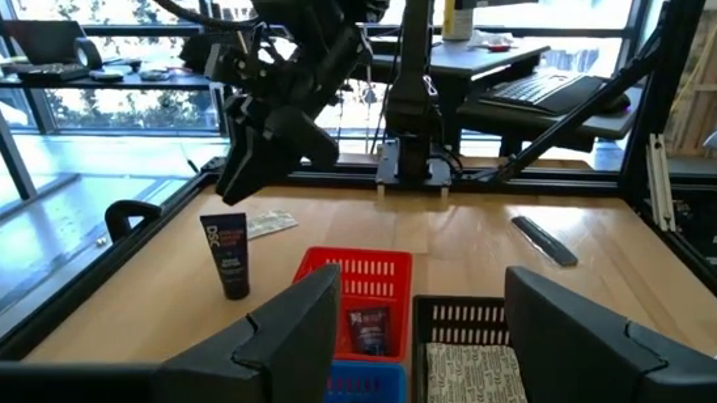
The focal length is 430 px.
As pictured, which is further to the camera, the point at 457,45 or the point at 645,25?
the point at 645,25

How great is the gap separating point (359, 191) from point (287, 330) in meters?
0.664

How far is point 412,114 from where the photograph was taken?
2.169 feet

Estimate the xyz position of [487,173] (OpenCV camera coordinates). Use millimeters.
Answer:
(226, -49, 730)

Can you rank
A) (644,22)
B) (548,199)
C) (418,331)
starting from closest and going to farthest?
(418,331) → (548,199) → (644,22)

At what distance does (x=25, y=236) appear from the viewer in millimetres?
2296

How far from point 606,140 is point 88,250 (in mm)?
2294

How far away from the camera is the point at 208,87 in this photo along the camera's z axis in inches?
73.62

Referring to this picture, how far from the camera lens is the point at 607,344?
0.205 ft

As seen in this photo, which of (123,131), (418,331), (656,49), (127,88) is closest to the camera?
(418,331)

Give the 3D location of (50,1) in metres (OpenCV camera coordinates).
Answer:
(-2.198, -1.425, 3.157)

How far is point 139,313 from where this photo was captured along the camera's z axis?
46.7cm

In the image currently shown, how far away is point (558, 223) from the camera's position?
0.622 m

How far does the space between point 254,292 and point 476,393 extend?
269 mm

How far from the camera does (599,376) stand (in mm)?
63

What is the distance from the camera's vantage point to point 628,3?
2.985 metres

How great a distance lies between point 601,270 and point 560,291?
50.4 centimetres

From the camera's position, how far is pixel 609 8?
9.890 feet

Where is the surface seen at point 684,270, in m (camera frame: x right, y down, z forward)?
(0.412, 0.087, 0.505)

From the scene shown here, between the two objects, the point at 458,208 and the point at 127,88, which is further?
the point at 127,88

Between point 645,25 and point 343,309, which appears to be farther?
point 645,25

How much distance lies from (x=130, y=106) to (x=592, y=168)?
3482 mm

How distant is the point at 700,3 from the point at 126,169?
3.251 metres
